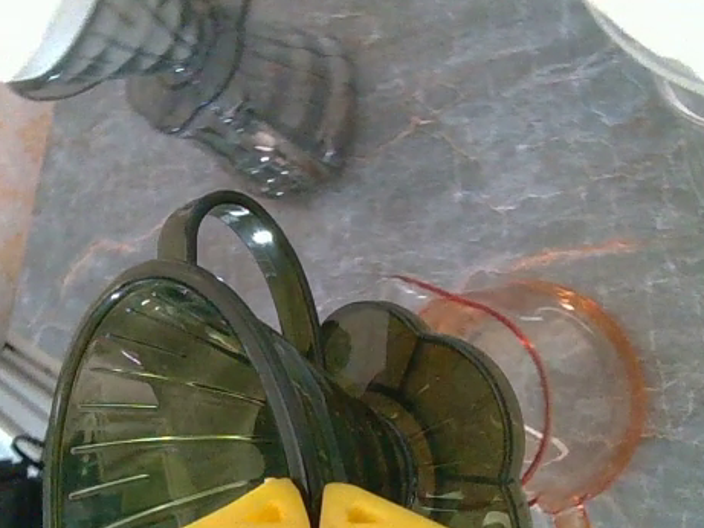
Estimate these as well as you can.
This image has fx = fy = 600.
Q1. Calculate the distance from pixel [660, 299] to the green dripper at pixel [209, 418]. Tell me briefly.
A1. Approximately 19.8 cm.

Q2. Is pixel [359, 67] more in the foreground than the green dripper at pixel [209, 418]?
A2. no

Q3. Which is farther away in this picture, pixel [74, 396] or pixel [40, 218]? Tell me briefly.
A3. Looks like pixel [40, 218].

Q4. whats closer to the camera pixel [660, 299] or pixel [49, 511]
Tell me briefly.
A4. It's pixel [49, 511].

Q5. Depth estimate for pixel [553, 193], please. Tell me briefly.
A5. Around 29.1 cm.

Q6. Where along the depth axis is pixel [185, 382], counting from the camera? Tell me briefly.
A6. 15.6 cm, roughly.

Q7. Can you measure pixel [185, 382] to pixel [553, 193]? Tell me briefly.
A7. Roughly 20.6 cm.

